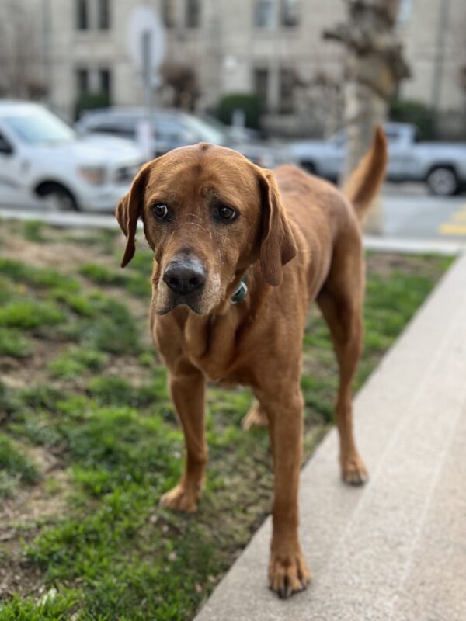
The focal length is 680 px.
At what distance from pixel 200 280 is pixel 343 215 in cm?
156

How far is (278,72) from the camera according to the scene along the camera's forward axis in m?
34.3

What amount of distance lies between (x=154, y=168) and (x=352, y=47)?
321 inches

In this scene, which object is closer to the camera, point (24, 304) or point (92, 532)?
point (92, 532)

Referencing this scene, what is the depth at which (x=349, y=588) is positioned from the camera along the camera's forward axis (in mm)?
2664

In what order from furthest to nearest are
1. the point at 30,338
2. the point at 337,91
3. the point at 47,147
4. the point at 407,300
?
1. the point at 337,91
2. the point at 47,147
3. the point at 407,300
4. the point at 30,338

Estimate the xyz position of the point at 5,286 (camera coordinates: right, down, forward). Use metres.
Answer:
(-1.86, -0.20, 5.52)

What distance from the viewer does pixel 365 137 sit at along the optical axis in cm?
1016

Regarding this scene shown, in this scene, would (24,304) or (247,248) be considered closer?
(247,248)

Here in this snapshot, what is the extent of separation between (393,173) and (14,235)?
1441 cm

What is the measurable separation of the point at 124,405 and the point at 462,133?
29.1 metres

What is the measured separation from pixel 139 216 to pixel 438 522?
6.32 ft

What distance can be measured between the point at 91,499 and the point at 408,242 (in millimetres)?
7019

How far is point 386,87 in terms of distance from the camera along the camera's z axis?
9.95 metres

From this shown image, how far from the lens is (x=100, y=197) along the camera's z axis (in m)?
10.6

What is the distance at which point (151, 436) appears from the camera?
374cm

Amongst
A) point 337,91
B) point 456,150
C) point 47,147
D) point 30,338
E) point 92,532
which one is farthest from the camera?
point 337,91

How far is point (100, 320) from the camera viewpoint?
5.23 m

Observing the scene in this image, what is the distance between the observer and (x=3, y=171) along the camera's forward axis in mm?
10836

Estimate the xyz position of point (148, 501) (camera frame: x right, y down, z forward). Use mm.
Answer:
(-396, 901, 3191)

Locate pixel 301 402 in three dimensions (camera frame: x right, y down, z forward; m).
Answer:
(0.27, 0.37, 2.71)

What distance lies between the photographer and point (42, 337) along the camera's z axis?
482cm

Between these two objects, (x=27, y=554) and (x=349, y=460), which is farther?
(x=349, y=460)
